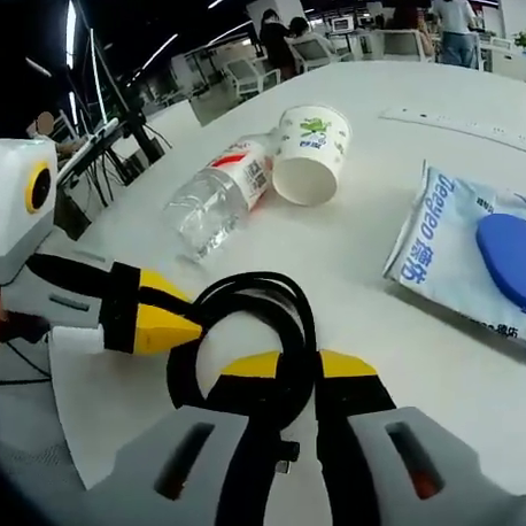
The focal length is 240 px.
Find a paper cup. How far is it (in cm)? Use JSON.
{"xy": [312, 134], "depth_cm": 17.9}
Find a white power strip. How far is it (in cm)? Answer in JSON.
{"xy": [463, 124], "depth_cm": 23.8}
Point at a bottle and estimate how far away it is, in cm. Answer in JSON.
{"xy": [214, 203], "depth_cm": 18.4}
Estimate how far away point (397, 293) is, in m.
0.133
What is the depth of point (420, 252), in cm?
13.1
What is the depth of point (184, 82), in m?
3.994
